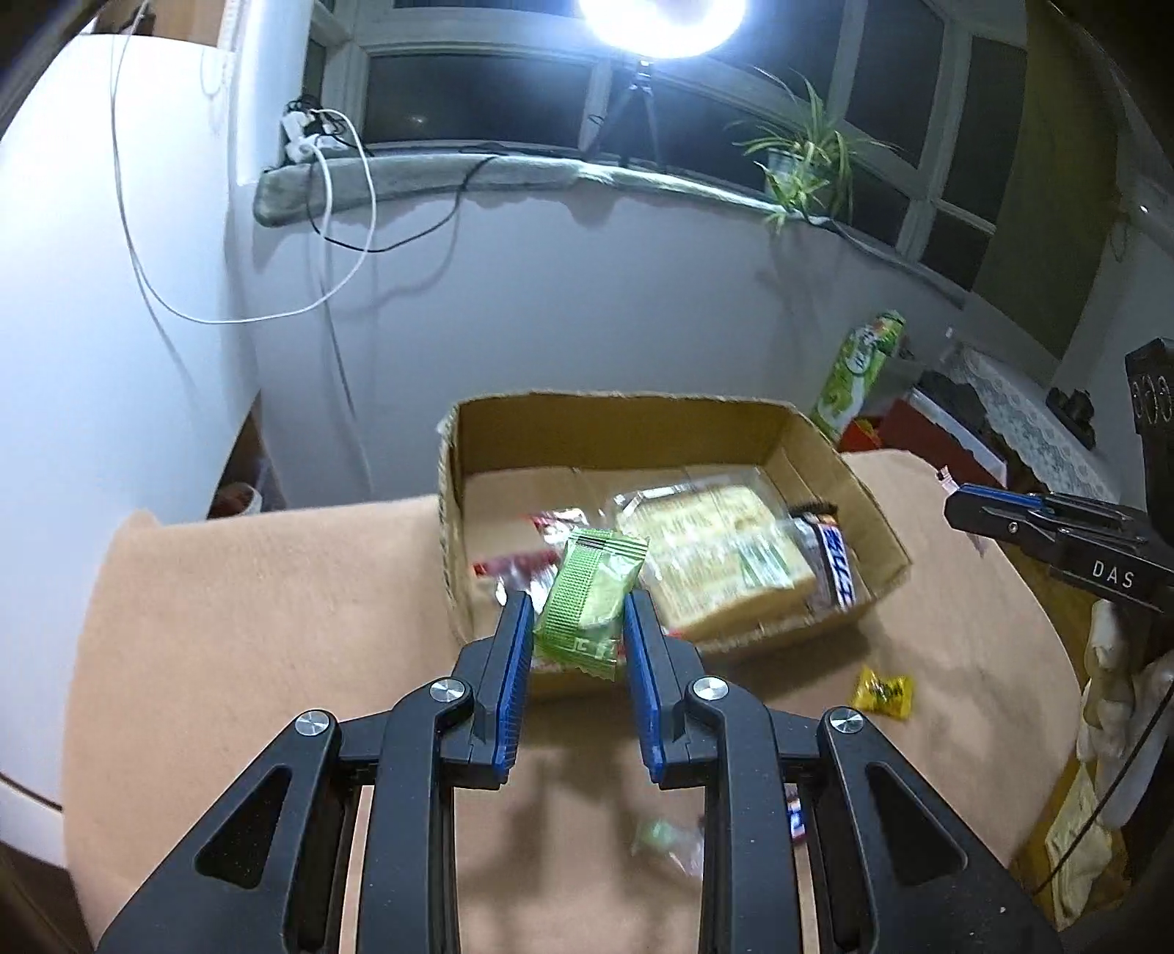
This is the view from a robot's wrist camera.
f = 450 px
1. Which is farther out, the dark bar seen at (833,562) or the cardboard box seen at (830,460)? Return JSON.
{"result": "cardboard box"}
2. In terms of depth, which comes first from the camera: the table seen at (257,624) or the green carton seen at (859,375)? Return JSON.
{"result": "table"}
3. I'd like to know the width of the green packet seen at (588,606). In meters, please. Return JSON.
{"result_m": 0.02}
4. Between the green packet seen at (588,606) and the yellow candy seen at (883,692), which is nearer the lens? Return JSON.
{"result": "green packet"}
